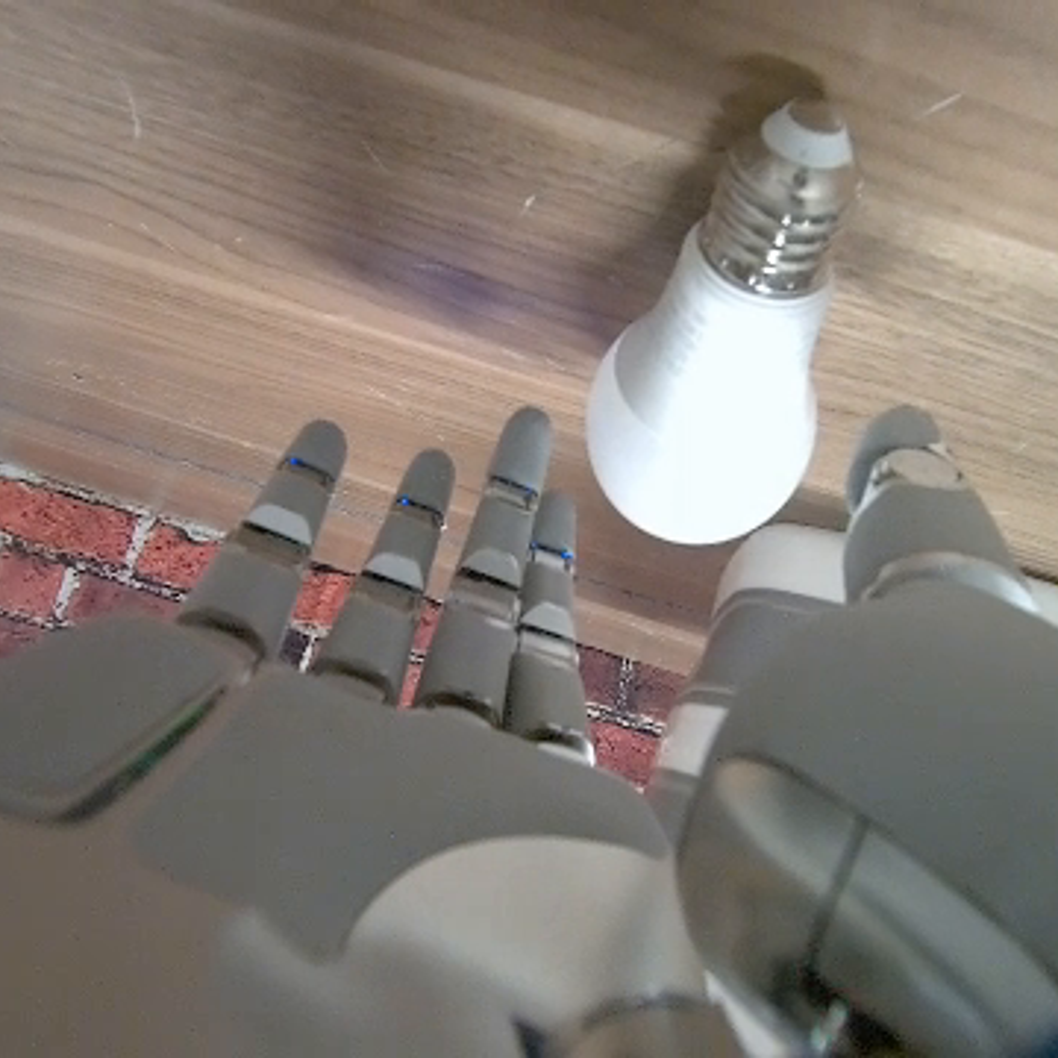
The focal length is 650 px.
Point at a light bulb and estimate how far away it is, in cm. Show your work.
Position in the image: (706, 415)
Edges: (684, 541), (744, 146)
Size in the image = √((744 - 684)² + (541 - 146)²) = 400 px
Actual size ≈ 8.4 cm
Depth = focal length · actual size / size in the image = 650 · 8.4 / 400 = 13.7 cm
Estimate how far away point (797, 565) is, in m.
0.28
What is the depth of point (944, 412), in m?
0.19
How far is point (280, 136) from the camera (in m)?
0.17
